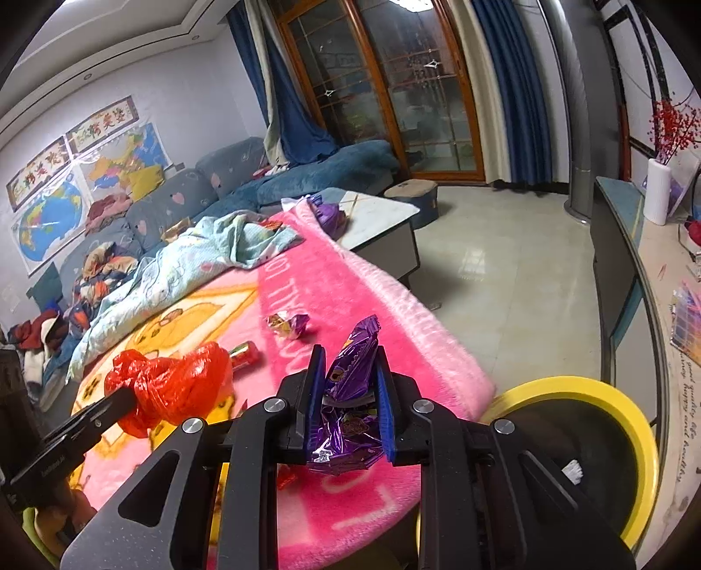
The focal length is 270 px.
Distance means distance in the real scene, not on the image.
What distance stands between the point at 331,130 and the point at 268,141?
0.706 metres

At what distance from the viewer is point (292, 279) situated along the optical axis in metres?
0.463

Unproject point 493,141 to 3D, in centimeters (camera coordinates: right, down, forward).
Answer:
(103.3, -103.9, 149.6)

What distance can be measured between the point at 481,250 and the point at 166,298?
4.483 feet

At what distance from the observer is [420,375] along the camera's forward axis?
241 mm

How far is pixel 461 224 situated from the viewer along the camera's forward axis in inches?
60.19

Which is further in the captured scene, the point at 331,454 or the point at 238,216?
the point at 238,216

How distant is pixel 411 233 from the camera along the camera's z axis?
3.141ft

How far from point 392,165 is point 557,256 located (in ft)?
5.329

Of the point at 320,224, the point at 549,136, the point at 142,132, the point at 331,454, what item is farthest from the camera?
the point at 142,132

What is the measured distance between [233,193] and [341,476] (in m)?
2.779

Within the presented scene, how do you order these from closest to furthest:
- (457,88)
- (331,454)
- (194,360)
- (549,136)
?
1. (331,454)
2. (194,360)
3. (549,136)
4. (457,88)

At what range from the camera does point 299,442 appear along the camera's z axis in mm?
67

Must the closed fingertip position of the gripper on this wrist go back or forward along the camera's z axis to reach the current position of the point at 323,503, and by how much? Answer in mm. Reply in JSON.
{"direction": "forward", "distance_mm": 39}

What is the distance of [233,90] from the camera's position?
251.2cm

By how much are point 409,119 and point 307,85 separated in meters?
1.141

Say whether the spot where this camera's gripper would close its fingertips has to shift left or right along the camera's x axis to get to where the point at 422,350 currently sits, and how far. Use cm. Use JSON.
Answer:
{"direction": "right", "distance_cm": 7.4}

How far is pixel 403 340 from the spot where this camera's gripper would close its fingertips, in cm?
16.7

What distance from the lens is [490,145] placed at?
152.9cm

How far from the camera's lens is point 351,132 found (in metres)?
2.450

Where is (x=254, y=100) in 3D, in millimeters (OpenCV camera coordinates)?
(-1127, -2245, 2507)

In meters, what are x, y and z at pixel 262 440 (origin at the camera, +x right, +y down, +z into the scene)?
(-0.023, 0.041, 0.061)

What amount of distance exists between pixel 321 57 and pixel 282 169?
1.300m

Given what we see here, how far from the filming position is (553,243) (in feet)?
3.683

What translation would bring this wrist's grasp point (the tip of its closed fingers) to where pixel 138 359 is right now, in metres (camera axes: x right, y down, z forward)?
(-0.166, 0.019, 0.029)

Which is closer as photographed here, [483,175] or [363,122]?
[483,175]
